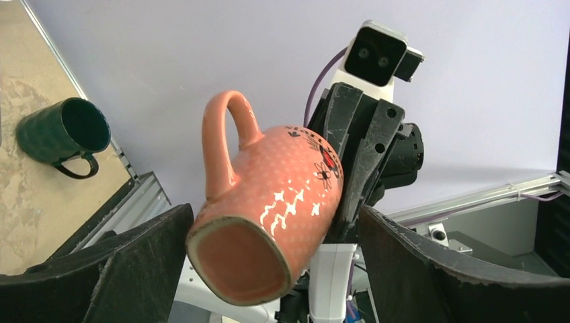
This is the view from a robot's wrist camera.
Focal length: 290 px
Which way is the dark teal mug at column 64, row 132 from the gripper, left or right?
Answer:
Left.
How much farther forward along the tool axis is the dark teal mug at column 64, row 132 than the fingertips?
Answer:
8.8 inches.
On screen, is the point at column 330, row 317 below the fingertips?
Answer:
Yes.
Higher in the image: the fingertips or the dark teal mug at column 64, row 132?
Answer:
The dark teal mug at column 64, row 132.
